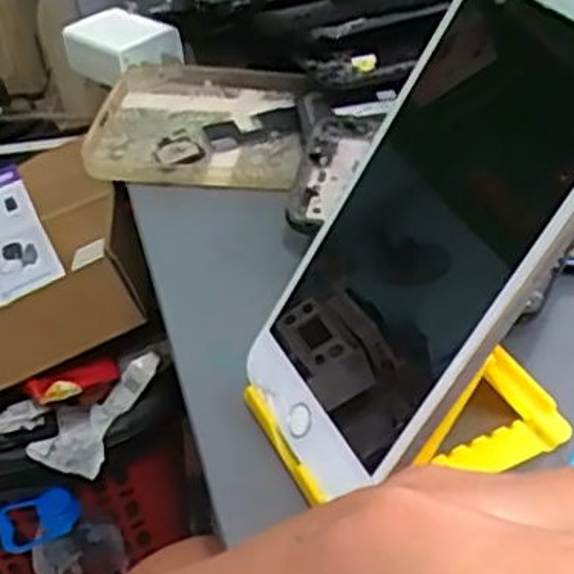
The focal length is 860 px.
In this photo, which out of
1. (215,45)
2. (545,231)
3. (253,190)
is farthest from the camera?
(215,45)

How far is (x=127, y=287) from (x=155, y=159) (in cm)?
33.8

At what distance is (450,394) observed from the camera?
0.710 ft

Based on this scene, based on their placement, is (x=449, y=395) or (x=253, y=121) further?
(x=253, y=121)

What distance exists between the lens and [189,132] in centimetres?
40.5

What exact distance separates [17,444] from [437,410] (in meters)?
0.62

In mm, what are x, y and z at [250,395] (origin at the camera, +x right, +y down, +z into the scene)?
(-12, 35, 273)

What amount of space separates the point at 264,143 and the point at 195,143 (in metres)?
0.03

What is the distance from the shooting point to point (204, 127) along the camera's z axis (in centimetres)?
41.0

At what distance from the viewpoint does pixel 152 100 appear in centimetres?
43.5

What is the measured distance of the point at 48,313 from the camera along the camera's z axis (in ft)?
2.32

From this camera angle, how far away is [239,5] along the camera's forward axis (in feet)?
1.47

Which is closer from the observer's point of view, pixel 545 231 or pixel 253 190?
pixel 545 231

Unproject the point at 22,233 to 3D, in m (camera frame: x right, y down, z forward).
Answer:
(-0.264, -0.052, 0.884)

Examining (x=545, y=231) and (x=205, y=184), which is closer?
(x=545, y=231)

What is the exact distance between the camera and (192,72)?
45.0 cm

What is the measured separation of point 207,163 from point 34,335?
370 millimetres

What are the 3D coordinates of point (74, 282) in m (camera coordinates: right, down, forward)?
(-0.172, -0.003, 0.711)

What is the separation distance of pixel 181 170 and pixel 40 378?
416mm

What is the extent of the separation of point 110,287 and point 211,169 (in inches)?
13.72

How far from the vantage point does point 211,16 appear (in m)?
0.45

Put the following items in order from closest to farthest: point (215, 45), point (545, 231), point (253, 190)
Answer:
point (545, 231), point (253, 190), point (215, 45)

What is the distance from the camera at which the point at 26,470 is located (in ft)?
2.53
